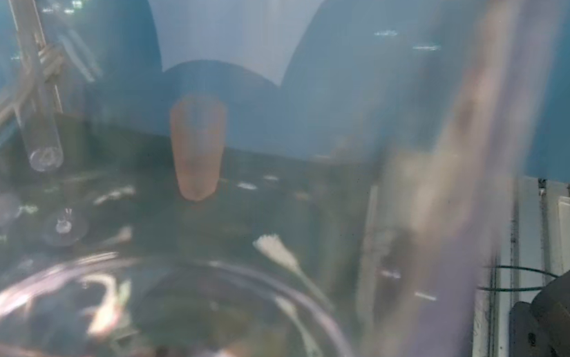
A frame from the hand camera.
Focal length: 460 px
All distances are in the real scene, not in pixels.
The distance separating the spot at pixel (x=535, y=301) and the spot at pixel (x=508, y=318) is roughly 108 millimeters.
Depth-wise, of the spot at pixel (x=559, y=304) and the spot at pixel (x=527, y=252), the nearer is the spot at pixel (x=559, y=304).
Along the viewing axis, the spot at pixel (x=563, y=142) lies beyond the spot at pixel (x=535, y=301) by 248 millimeters.
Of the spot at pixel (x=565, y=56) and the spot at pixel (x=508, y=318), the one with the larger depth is the spot at pixel (x=565, y=56).
